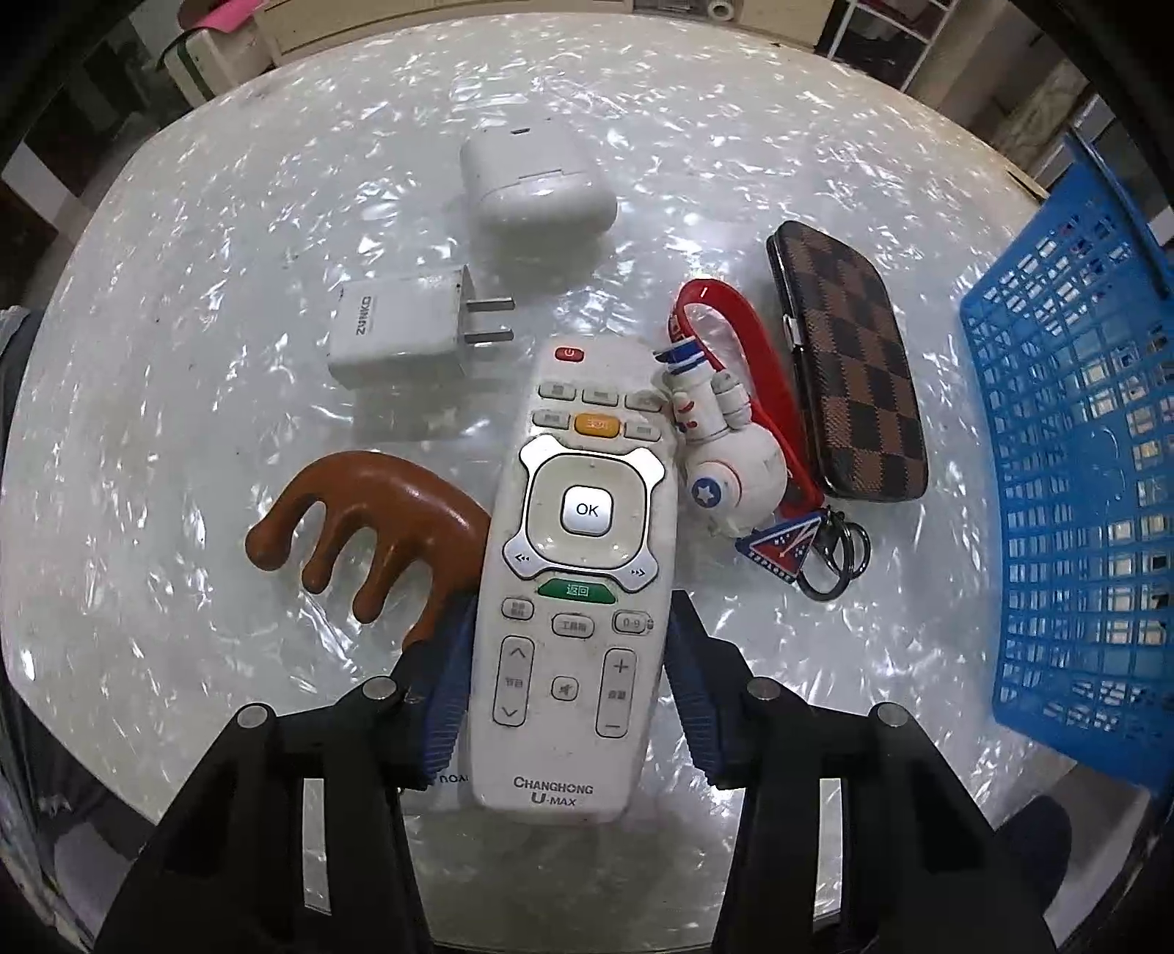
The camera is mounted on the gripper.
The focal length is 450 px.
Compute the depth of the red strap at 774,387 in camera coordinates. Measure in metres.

0.130 metres.

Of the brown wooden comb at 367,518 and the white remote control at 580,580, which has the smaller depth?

The white remote control.

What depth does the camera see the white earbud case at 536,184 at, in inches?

5.0 inches.

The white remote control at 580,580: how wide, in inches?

1.6 inches.

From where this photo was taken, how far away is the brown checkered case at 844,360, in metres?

0.120 metres.

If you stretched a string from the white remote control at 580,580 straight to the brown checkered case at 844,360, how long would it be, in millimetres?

105 millimetres.

